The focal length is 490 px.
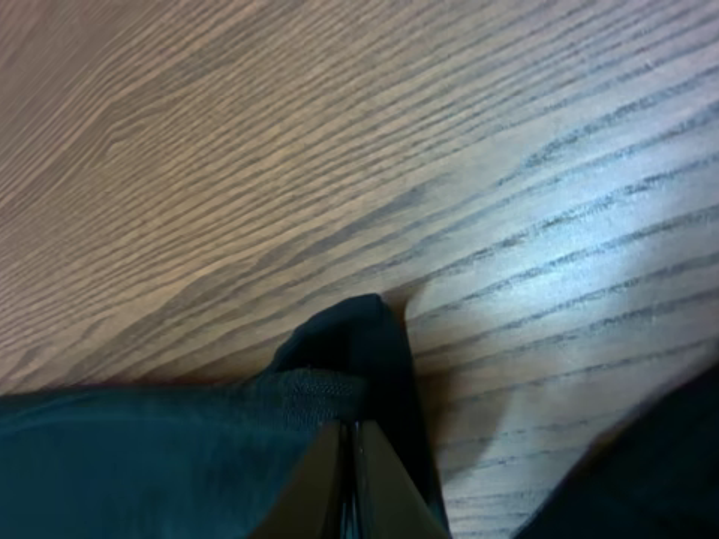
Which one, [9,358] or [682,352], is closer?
[682,352]

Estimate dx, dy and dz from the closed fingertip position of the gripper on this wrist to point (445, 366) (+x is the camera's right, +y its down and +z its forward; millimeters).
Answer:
(30, -4, 61)

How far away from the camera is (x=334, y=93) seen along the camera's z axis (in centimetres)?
17.6

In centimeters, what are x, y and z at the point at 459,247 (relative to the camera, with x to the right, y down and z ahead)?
(3.1, -0.7, 15.3)

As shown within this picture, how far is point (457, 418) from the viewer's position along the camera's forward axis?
154 mm

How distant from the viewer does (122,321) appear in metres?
0.24

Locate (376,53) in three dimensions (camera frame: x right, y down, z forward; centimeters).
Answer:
(0.6, -7.5, 16.7)

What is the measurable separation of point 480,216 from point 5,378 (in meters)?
0.32

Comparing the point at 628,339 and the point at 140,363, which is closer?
the point at 628,339

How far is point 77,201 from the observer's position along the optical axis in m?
0.26

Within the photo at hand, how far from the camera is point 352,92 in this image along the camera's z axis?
0.17 meters

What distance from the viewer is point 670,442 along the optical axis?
0.12m

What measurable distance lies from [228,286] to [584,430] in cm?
14.2

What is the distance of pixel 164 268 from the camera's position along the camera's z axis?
0.23m

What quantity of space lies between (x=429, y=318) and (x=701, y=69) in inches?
3.85

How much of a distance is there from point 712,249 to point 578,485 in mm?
71

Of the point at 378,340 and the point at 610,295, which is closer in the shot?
the point at 610,295

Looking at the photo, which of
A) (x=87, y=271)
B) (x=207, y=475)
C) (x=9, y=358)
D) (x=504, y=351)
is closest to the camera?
(x=504, y=351)

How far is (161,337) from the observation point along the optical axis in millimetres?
228

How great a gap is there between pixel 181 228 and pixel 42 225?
12.4cm

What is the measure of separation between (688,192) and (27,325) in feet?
1.11

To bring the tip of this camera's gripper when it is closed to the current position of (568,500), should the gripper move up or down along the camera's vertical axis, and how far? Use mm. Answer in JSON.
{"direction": "down", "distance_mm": 30}

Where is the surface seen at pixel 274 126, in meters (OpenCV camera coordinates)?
(-0.033, -0.056, 0.190)

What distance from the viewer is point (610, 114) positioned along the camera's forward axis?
131 millimetres

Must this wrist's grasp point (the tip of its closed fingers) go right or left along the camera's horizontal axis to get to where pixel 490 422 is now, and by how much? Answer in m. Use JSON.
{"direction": "right", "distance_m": 0.042}

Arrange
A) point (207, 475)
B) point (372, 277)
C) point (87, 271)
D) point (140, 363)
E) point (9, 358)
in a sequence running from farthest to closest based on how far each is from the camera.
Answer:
point (9, 358)
point (87, 271)
point (140, 363)
point (207, 475)
point (372, 277)

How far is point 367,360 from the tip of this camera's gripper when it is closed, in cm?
7.4
